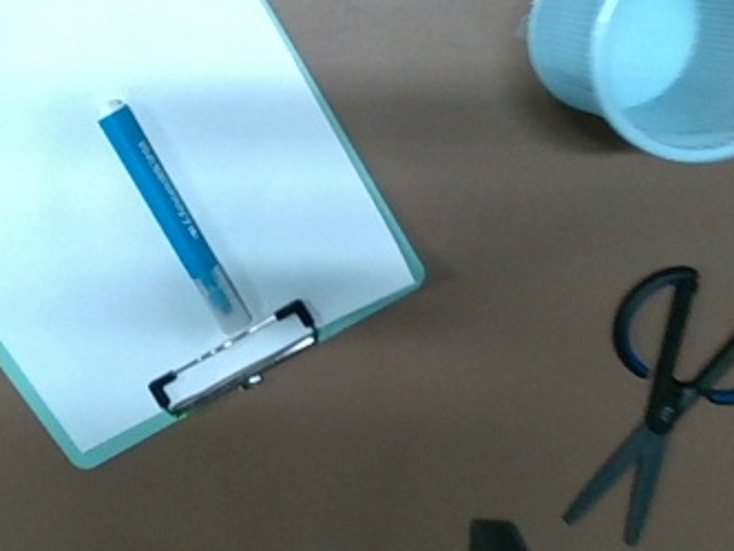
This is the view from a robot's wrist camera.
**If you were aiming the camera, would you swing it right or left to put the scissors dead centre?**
Right.

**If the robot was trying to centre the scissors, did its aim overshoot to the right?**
No.

